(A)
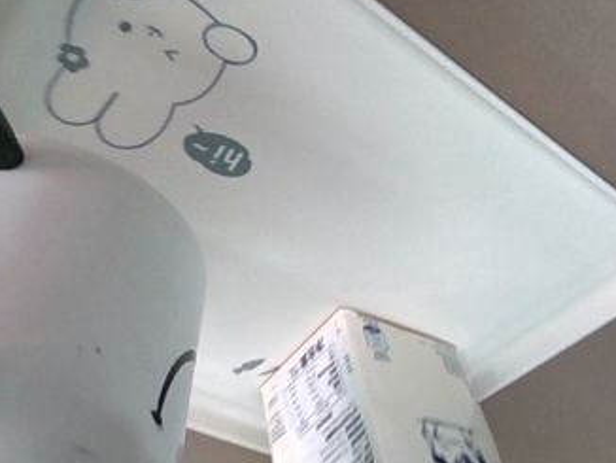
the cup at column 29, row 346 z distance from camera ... 11.9 centimetres
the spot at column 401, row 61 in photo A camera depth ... 25.7 centimetres
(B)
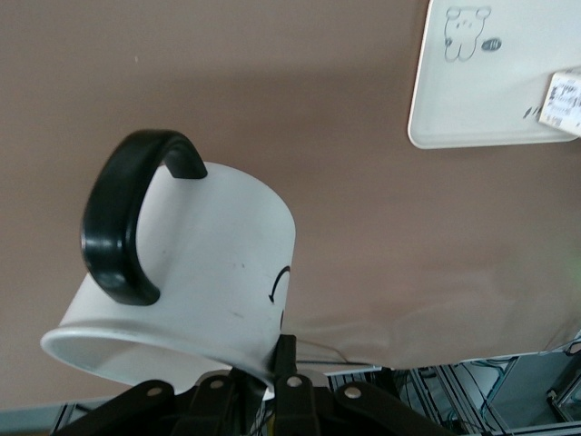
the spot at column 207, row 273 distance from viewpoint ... 12.7 centimetres
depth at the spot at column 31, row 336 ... 65.0 centimetres
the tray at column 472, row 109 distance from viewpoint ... 51.4 centimetres
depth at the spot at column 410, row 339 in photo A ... 34.9 centimetres
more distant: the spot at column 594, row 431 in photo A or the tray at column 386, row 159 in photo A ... the spot at column 594, row 431 in photo A
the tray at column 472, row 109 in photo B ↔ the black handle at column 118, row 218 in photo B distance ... 54.8 centimetres
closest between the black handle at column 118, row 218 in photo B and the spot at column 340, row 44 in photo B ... the black handle at column 118, row 218 in photo B
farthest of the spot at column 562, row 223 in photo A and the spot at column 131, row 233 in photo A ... the spot at column 562, row 223 in photo A
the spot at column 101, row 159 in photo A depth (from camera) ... 15.8 centimetres
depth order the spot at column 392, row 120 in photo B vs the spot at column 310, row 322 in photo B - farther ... the spot at column 310, row 322 in photo B
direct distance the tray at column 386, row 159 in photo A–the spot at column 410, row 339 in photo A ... 10.2 centimetres
